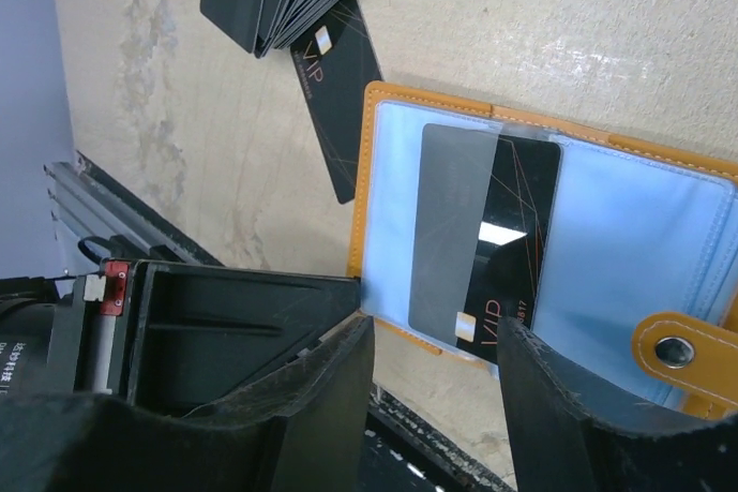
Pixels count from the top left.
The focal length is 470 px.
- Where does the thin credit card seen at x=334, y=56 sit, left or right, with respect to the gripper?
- left
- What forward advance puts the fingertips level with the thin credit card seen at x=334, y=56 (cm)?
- 13.3 cm
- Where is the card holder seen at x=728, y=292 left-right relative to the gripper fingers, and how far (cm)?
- right: 8.2 cm
